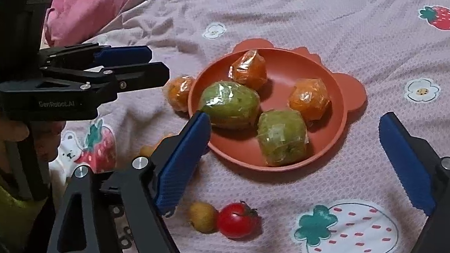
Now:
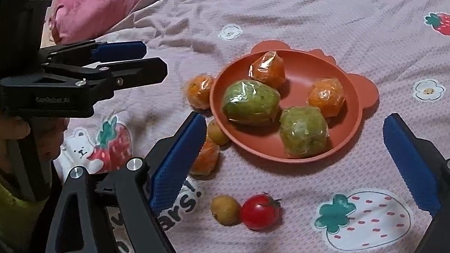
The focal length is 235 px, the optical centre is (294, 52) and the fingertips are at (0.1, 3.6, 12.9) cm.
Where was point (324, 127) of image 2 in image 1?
[303, 133]
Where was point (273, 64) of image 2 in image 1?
[253, 64]
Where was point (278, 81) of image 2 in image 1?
[258, 82]
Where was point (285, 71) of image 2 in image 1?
[267, 71]
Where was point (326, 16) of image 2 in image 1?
[314, 12]
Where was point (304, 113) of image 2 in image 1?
[281, 117]
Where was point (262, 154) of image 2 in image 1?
[236, 161]
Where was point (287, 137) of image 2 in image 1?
[262, 143]
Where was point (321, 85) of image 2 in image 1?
[302, 86]
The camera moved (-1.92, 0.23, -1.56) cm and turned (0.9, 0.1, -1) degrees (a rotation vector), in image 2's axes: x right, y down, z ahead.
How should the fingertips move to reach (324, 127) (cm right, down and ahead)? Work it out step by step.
In image 1: (303, 133)
Lens distortion: small
Without the rotation = (303, 133) rotated by (-0.9, -0.1, 1) degrees = (301, 137)
Parallax in x = 301 - 324 = -23 px
Pixels from centre = 301 - 294 = 7 px
Depth = (focal length * move right - pixels from centre * move ahead) / parallax = (235 * (-1.92) - 7 * (-1.56)) / (-23) = (-451.2 - (-10.92)) / (-23) = -440.28 / (-23) = 19.1 cm
Right of the camera: about 2.6 cm
Down from the camera: about 6.4 cm
From the fingertips = (right, down, depth) - fingertips = (2.6, 6.4, 19.1) - (0.1, 3.6, 12.9) = (2.5, 2.8, 6.2) cm
Between the fingers? no
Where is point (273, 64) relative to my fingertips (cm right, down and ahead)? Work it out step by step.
In image 1: (253, 64)
Lens distortion: small
Without the rotation = (253, 64) rotated by (-0.9, -0.1, 1) degrees = (252, 67)
Parallax in x = 252 - 273 = -21 px
Pixels from centre = 252 - 294 = -42 px
Depth = (focal length * move right - pixels from centre * move ahead) / parallax = (235 * (-1.92) - (-42) * (-1.56)) / (-21) = (-451.2 - 65.52) / (-21) = -516.72 / (-21) = 24.6 cm
Right of the camera = (x - centre x) * depth / focal length = (273 - 294) * 24.6 / 235 = -2.2 cm
Down from the camera = (y - centre y) * depth / focal length = (64 - 52) * 24.6 / 235 = 1.3 cm
From the fingertips = (right, down, depth) - fingertips = (-2.2, 1.3, 24.6) - (0.1, 3.6, 12.9) = (-2.3, -2.3, 11.7) cm
Between the fingers? no
